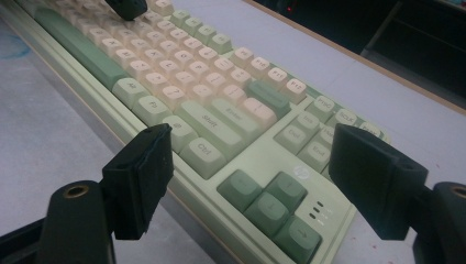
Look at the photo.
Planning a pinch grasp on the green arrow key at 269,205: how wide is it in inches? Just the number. 0.7
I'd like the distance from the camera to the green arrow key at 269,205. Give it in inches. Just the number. 4.8
